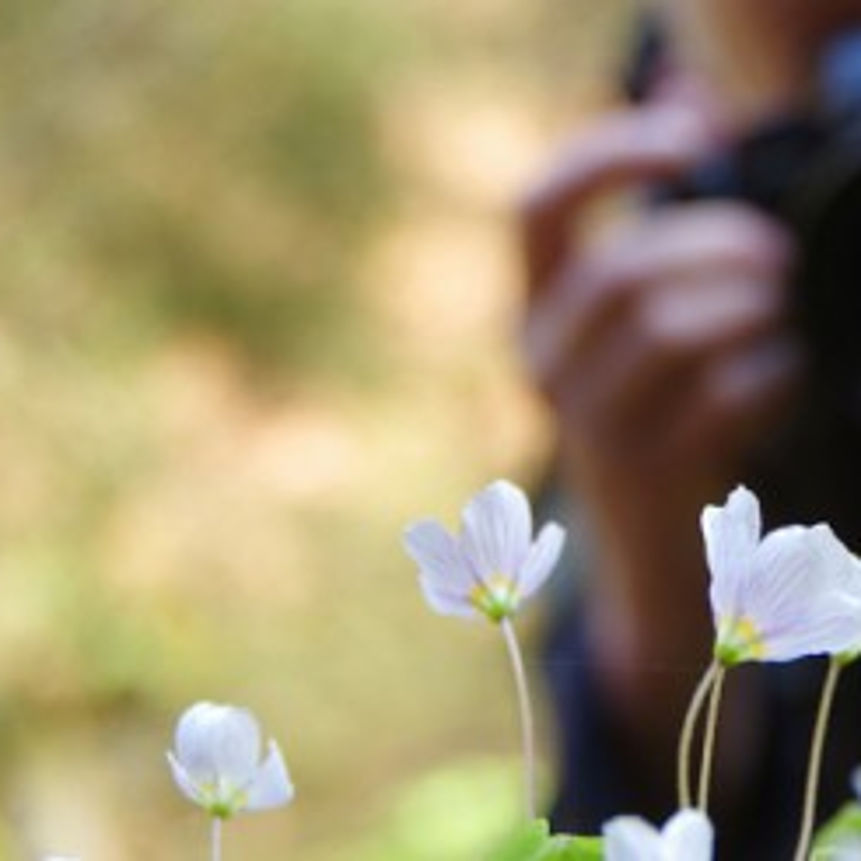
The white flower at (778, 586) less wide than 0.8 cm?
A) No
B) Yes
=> A) No
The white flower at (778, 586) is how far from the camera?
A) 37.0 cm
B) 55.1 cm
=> A) 37.0 cm
